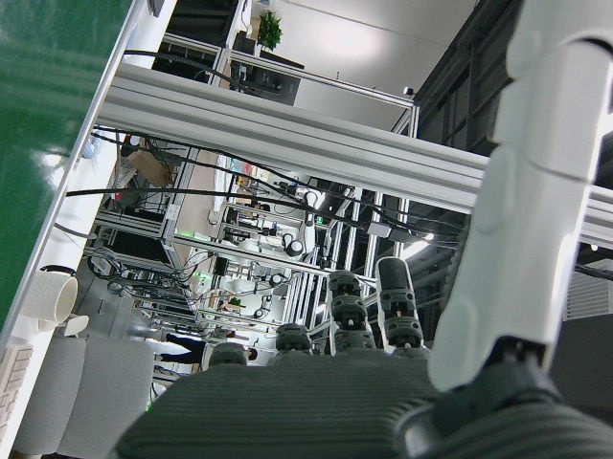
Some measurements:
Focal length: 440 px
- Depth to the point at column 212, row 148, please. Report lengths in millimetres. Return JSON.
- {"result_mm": 446}
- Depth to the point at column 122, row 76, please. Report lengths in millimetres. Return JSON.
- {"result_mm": 433}
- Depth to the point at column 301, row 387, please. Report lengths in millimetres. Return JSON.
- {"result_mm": 108}
